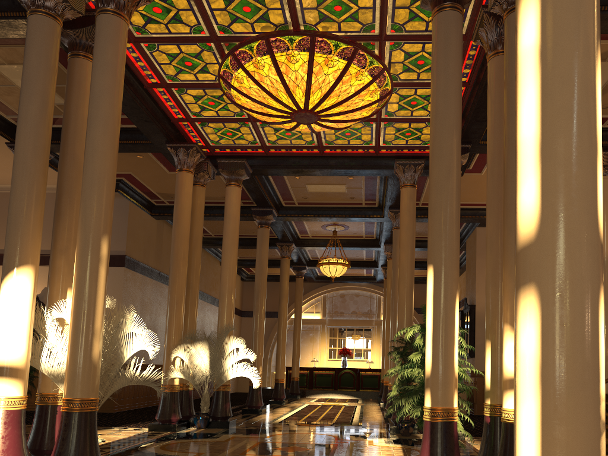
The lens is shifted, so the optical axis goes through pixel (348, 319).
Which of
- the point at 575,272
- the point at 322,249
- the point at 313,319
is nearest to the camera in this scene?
the point at 575,272

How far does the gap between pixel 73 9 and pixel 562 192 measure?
6784 mm

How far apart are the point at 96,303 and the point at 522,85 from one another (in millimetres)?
5002

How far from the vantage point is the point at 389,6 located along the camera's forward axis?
6.96 m

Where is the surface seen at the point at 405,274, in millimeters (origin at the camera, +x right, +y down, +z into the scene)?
(1299, -983, 11187)

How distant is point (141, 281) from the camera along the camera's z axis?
1547 centimetres

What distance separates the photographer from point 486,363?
6.33 m

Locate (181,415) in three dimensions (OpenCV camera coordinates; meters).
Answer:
(-3.46, 2.04, 11.02)

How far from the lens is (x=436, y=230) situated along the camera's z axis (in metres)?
5.58

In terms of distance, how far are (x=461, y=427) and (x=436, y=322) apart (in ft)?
4.31

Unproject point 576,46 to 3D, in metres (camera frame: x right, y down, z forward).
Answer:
(0.94, -1.13, 2.12)

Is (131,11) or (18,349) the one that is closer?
(18,349)

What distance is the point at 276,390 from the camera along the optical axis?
1853 centimetres

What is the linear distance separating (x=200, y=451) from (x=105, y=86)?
16.8ft

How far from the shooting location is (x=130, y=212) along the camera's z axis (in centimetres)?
1461

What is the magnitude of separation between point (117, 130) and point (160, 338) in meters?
11.8

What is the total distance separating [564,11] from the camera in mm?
2143

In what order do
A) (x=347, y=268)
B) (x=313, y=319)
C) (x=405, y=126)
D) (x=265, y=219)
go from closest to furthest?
(x=405, y=126) < (x=265, y=219) < (x=347, y=268) < (x=313, y=319)

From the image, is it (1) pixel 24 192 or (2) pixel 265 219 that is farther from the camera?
(2) pixel 265 219

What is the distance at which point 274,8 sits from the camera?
23.2ft

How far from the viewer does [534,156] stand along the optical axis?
7.05ft

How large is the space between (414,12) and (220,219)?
33.9ft

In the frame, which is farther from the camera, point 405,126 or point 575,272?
point 405,126
